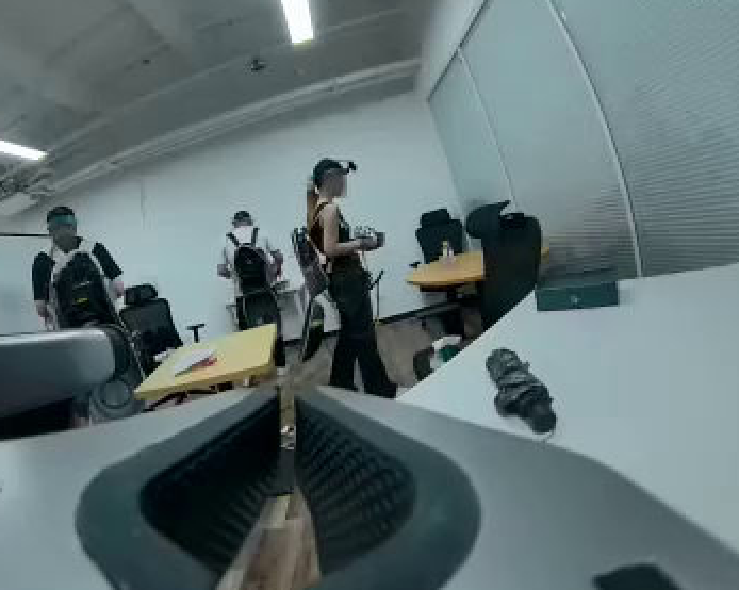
between the umbrella seen at [522, 392] and the point at [271, 88] which is further from camera
the point at [271, 88]
Which is closer to the camera if you compare the point at [43, 429] and the point at [341, 58]?
the point at [43, 429]
Of the two, the point at [439, 343] and the point at [175, 256], which one is farther back?
the point at [175, 256]
